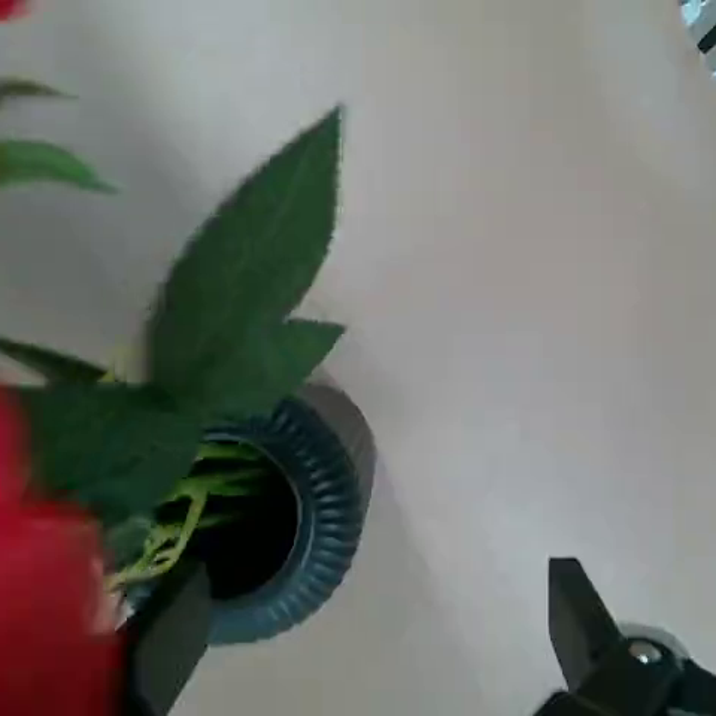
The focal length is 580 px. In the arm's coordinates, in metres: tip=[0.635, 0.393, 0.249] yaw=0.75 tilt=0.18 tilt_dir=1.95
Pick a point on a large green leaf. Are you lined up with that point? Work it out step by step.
Large green leaf: at (112, 446)
Going straight down, the gripper lands at: (381, 459)
Gap right in the image ~ -0.072 m
Gap up in the image ~ 0.031 m
Image right, in the arm's axes = (cos(yaw), sin(yaw)) = (cos(0.75), sin(0.75)) = (0.732, 0.682)
Image up, in the arm's axes = (-sin(yaw), cos(yaw)) = (-0.682, 0.732)
Move = gap right * image right + gap up * image up = -0.072 * (0.732, 0.682) + 0.031 * (-0.682, 0.732) = (-0.074, -0.026) m
Target = tip + move = (0.635, 0.393) + (-0.074, -0.026) = (0.561, 0.367) m
Distance to move = sqrt((-0.074)**2 + (-0.026)**2) = 0.078 m
Lined up (within 0.02 m)? 0.078 >= 0.02, so no
